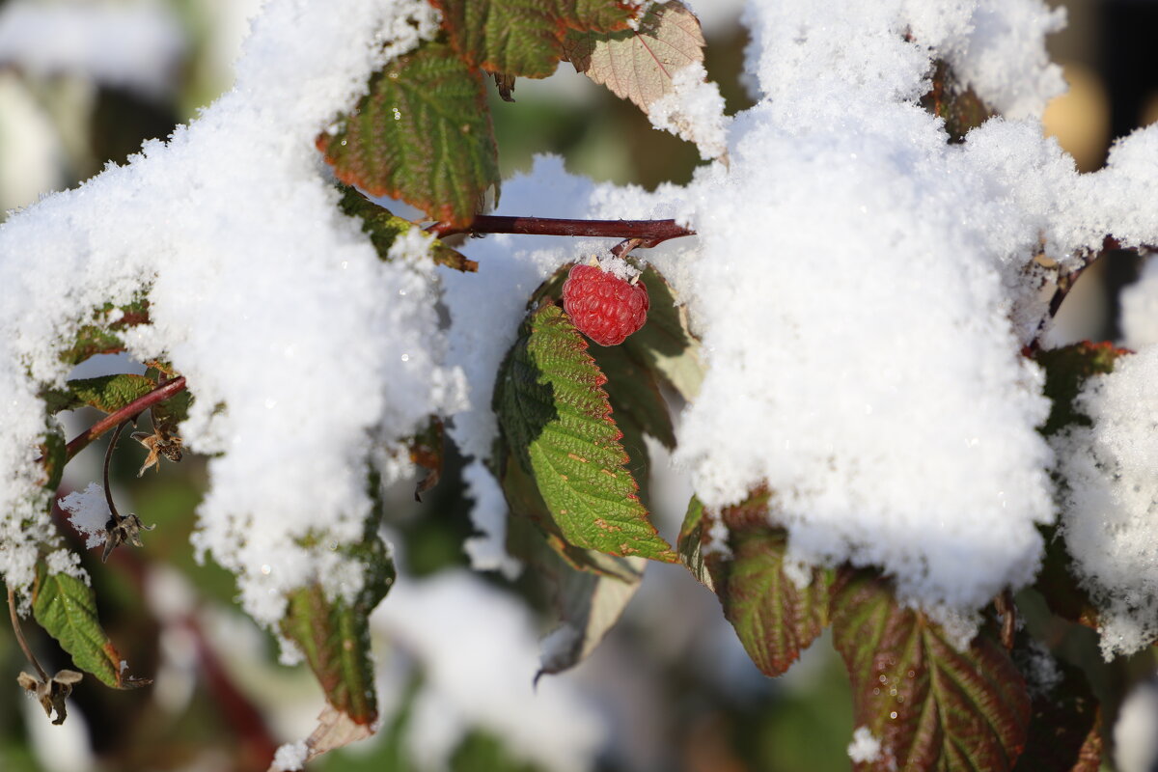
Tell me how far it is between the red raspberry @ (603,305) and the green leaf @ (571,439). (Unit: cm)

2.7 cm

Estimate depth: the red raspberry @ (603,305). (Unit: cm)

23.4 cm

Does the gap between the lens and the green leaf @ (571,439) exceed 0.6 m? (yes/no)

No

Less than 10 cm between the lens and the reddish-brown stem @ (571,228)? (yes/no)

No

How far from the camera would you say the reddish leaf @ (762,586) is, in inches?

8.9 in

